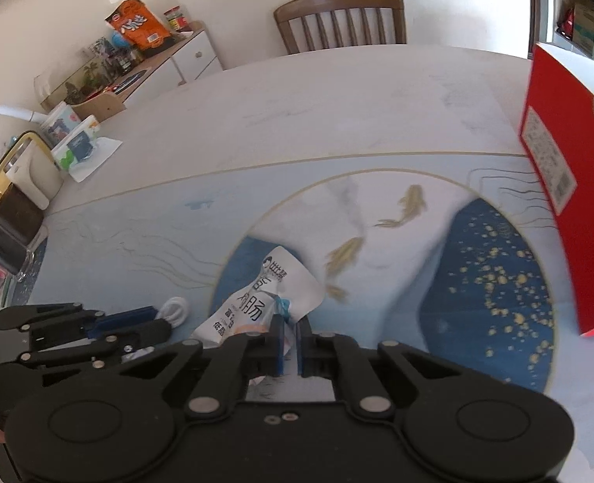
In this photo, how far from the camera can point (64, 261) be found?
0.303 meters

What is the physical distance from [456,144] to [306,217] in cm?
16.2

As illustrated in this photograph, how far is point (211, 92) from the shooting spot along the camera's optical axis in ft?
1.434

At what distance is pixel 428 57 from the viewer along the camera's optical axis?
346mm

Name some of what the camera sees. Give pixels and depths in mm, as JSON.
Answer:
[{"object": "chicken-sausage packet", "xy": [258, 303], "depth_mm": 149}]

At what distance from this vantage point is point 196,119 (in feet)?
1.275

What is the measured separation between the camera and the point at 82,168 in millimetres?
424

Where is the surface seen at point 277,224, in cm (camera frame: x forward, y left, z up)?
(23.4, 1.5, 1.4)

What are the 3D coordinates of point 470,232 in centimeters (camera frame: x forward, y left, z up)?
(18.6, -12.7, 0.8)

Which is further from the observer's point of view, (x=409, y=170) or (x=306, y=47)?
(x=306, y=47)

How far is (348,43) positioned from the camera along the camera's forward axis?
2.941 feet

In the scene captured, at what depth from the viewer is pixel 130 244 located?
0.897 feet

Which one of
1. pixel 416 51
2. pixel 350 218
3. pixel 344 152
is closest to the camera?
pixel 350 218

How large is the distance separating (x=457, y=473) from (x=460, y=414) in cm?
1.8

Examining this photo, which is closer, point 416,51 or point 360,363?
point 360,363

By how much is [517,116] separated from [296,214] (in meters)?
0.283

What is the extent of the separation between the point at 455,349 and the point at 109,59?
1160 mm

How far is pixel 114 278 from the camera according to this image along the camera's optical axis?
25.3 cm
